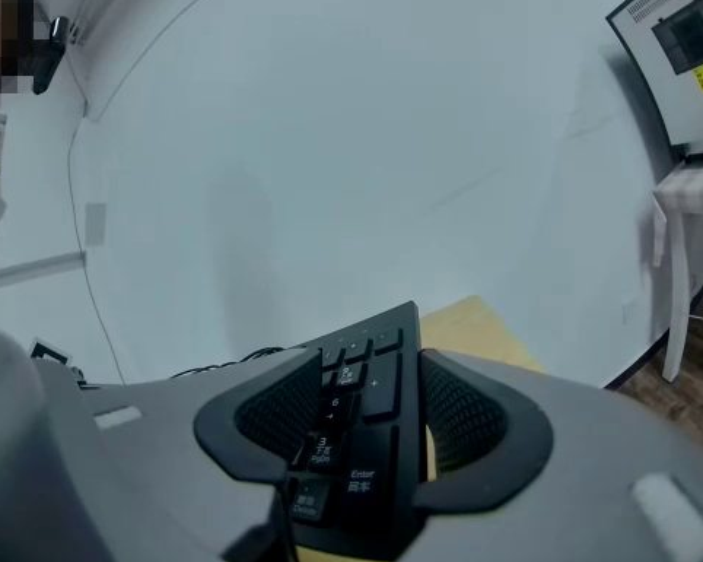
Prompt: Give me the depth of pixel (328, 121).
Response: Approximately 30.0 cm.

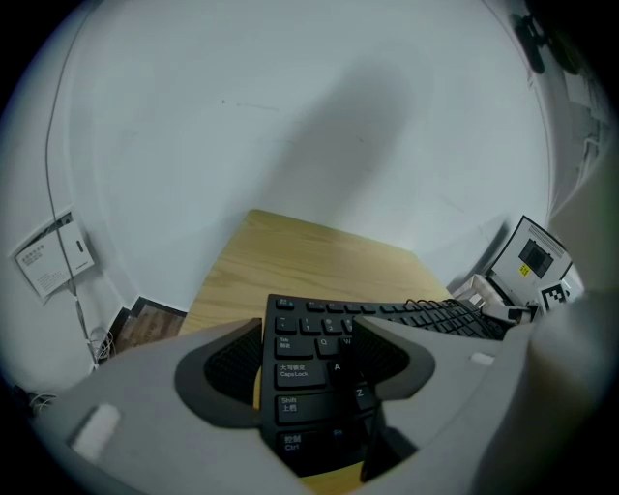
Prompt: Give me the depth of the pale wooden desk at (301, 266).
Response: Approximately 23.0 cm.

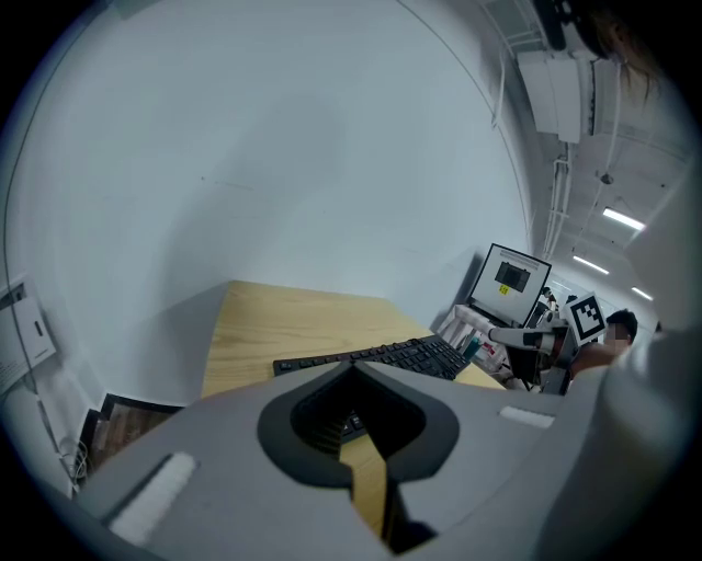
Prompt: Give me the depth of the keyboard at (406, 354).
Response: Approximately 28.5 cm.

